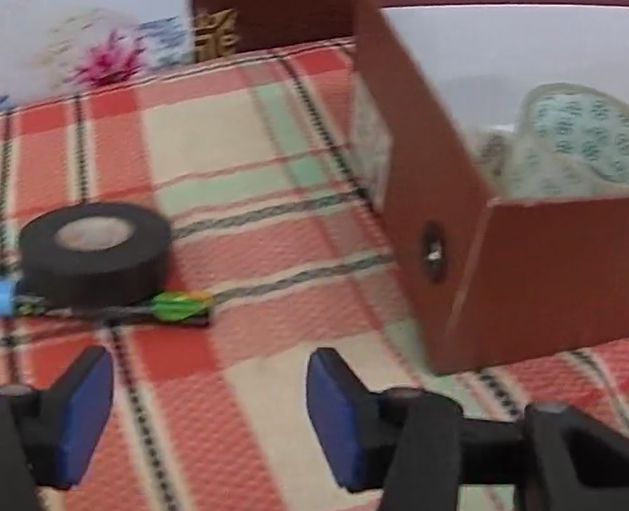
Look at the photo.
Would you say the point at 38,313 sits under 100 millimeters away from the camera? Yes or no?
no
Next, the distance between the point at 121,25 and the point at 264,299.
about 245 millimeters
Quick one: depth of the point at 530,236?
about 227 millimeters
How far is the point at 264,299 from me, looking through this camera?
about 311 millimeters
